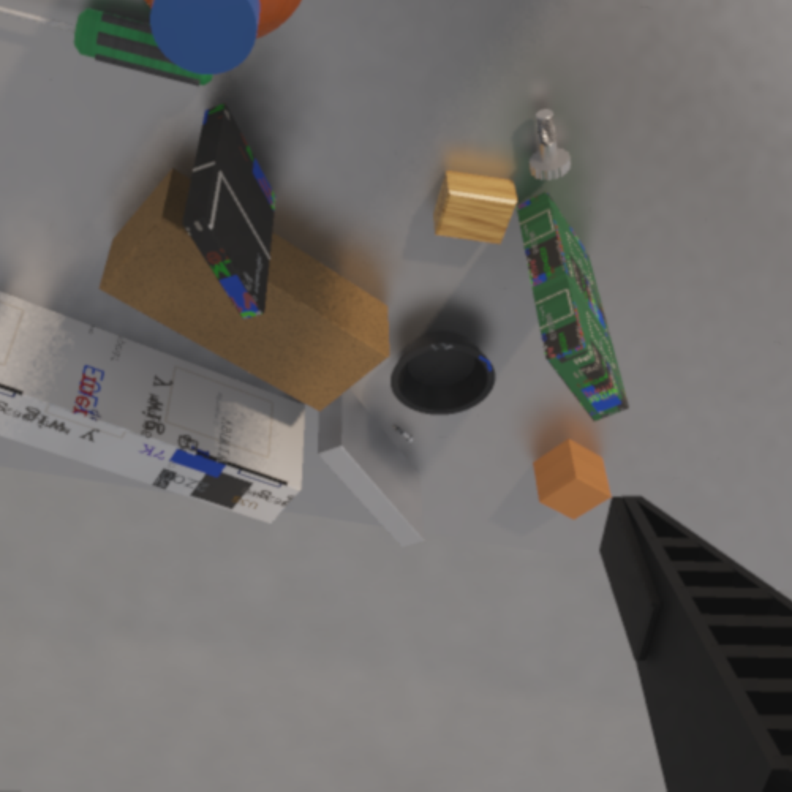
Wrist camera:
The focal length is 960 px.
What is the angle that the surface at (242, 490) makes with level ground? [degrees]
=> 0
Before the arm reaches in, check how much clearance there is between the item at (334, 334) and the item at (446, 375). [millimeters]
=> 22
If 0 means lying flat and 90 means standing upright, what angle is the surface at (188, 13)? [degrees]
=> 0
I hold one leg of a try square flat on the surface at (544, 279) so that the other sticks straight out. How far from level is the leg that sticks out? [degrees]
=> 0
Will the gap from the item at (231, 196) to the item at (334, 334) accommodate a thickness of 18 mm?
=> No.
